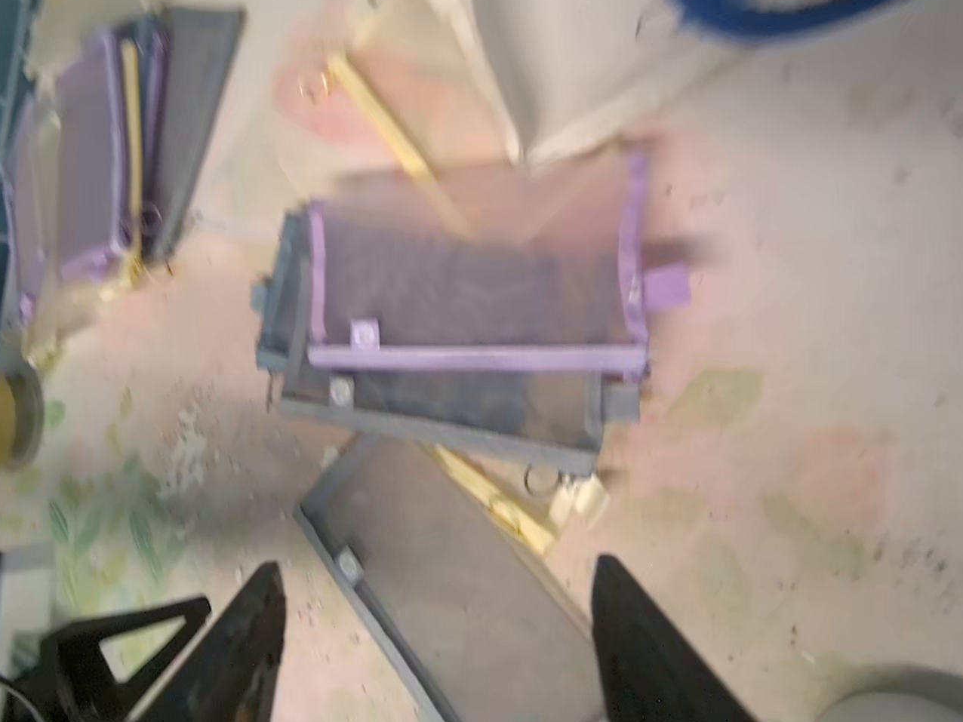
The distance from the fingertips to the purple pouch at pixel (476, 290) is 263mm.
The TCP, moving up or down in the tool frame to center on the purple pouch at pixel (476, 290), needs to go 71mm down.
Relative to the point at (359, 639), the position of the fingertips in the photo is higher.
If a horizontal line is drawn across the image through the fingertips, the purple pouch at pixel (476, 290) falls above it.
